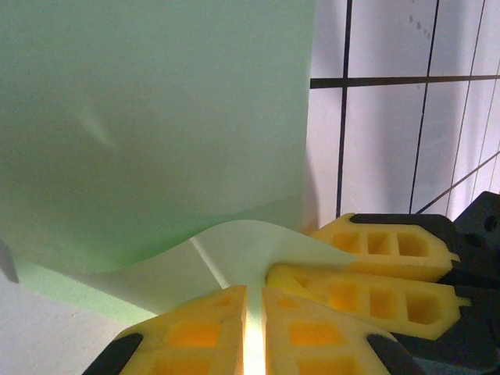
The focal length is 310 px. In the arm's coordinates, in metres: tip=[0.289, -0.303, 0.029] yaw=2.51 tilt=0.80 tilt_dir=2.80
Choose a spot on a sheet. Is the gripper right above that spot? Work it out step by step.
Sheet: at (156, 125)
Going straight down, the gripper lands at: (217, 280)
Offset right in the picture ≈ -0.017 m
Offset up in the picture ≈ 0.052 m
Picture right, in the arm's axes = (cos(yaw), sin(yaw)) = (cos(2.51), sin(2.51)) = (-0.807, 0.590)
Picture up, in the arm's axes = (-sin(yaw), cos(yaw)) = (-0.590, -0.807)
Move = offset right · picture right + offset up · picture up = -0.017 · (-0.807, 0.590) + 0.052 · (-0.590, -0.807) = (-0.017, -0.052) m
Target = tip + move = (0.289, -0.303) + (-0.017, -0.052) = (0.272, -0.355) m
Distance to move = √((-0.017)² + (-0.052)²) = 0.055 m
Lined up (within 0.02 m)? 0.055 ≥ 0.02, so no
